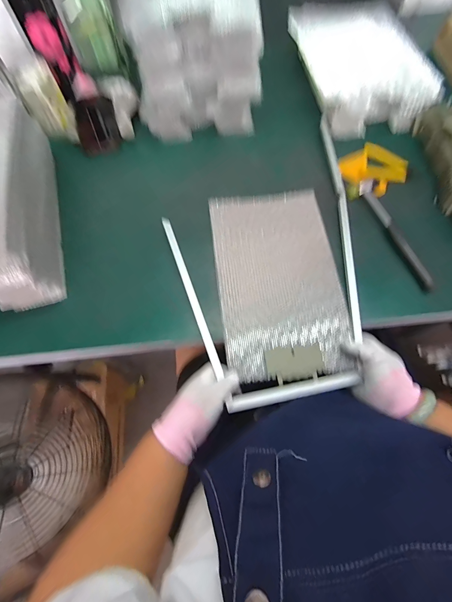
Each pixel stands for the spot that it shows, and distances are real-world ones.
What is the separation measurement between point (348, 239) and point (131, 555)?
0.528 meters

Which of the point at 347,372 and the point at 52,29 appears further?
the point at 52,29

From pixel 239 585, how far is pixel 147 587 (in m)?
0.108

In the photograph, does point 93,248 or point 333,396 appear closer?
point 333,396

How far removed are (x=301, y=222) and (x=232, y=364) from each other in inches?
11.04

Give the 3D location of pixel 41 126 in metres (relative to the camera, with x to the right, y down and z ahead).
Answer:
(-0.379, -0.358, 0.588)

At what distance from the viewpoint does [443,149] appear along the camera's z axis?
555 mm

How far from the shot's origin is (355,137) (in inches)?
24.50

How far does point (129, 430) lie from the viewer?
1.032 metres

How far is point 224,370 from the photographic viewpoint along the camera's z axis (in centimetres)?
42.4

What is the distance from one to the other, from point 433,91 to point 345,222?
0.346 m

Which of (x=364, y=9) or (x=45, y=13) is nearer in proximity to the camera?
(x=45, y=13)

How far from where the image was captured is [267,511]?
0.200m

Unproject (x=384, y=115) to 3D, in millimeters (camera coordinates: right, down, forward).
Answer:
(342, -401, 617)

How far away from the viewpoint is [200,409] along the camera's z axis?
349 millimetres

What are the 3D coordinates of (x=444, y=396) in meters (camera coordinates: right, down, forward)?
(0.451, 0.197, 0.590)

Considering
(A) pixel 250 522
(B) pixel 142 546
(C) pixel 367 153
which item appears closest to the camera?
(A) pixel 250 522

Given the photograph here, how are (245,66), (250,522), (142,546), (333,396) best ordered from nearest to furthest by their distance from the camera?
(250,522)
(142,546)
(333,396)
(245,66)

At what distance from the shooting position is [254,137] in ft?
2.054

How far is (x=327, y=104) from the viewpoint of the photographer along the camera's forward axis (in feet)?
1.891

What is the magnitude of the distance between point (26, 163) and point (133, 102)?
29.0 cm

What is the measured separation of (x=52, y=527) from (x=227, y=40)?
1.024 metres

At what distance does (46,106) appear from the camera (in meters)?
0.564
